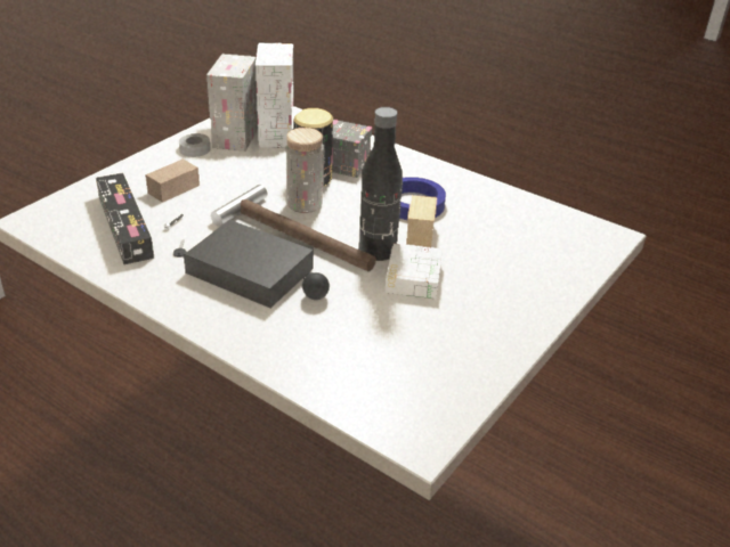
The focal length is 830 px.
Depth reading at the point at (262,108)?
1.48 meters
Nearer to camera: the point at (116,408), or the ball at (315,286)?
the ball at (315,286)
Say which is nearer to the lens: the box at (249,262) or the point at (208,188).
the box at (249,262)
